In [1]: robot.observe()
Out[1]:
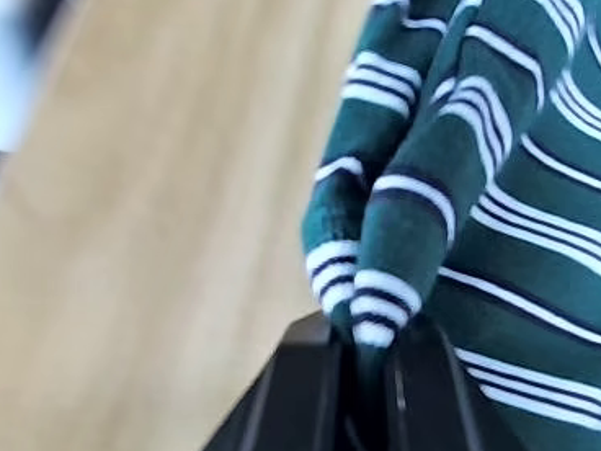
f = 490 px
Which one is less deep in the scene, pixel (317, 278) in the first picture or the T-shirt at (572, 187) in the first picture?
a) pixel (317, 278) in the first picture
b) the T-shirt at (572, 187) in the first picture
a)

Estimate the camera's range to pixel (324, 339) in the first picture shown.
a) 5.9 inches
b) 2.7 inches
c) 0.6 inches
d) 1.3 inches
b)

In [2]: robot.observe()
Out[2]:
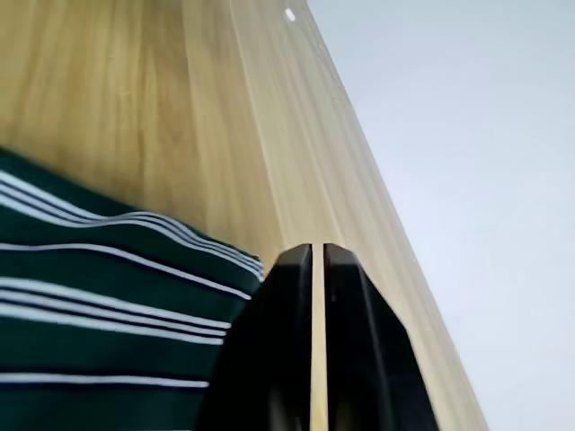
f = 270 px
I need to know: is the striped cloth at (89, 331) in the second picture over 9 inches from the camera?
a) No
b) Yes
a)

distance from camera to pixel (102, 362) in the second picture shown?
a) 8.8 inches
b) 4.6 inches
b)

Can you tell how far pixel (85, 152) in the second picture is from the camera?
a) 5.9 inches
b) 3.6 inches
a)

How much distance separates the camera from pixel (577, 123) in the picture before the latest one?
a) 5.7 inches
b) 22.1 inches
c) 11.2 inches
a)

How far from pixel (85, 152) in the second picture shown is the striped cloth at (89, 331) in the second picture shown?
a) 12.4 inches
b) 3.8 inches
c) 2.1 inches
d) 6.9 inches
b)

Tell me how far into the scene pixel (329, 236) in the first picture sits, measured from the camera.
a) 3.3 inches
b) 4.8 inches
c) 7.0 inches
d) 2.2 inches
a)

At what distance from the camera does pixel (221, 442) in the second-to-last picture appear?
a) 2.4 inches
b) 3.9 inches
a)

